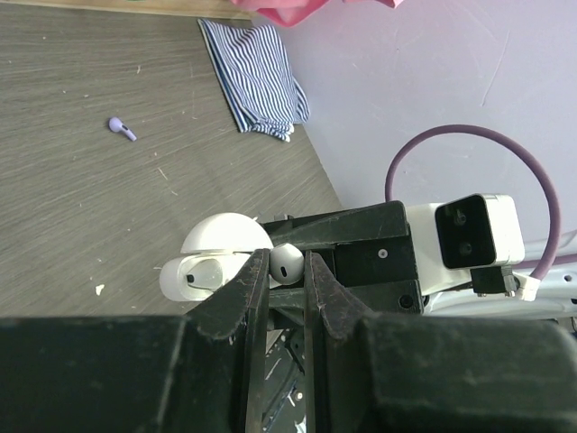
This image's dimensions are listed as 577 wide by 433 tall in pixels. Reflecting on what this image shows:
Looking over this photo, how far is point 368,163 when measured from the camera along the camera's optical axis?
2.515ft

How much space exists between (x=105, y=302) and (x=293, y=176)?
0.393 meters

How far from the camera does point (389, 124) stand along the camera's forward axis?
71.4 centimetres

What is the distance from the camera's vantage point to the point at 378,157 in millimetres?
751

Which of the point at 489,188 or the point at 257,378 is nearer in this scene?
the point at 257,378

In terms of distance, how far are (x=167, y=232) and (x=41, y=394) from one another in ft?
1.272

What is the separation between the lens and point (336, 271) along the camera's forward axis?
0.231 metres

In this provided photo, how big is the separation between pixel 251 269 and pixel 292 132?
56.0 cm

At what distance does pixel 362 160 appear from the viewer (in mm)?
768

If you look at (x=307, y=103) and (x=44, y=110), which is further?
(x=307, y=103)

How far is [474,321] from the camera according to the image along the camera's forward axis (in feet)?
0.114

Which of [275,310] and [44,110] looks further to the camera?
[44,110]

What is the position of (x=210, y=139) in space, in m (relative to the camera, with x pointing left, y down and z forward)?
(0.111, -0.111, 0.500)

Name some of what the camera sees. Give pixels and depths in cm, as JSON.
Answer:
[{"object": "lilac earbud", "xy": [122, 128], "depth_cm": 38.1}]

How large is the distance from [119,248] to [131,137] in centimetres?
12.7

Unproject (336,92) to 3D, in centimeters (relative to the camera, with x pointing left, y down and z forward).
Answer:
(-10.0, -26.1, 73.6)

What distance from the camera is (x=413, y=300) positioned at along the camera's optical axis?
20.3cm

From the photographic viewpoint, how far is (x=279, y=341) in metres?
0.487
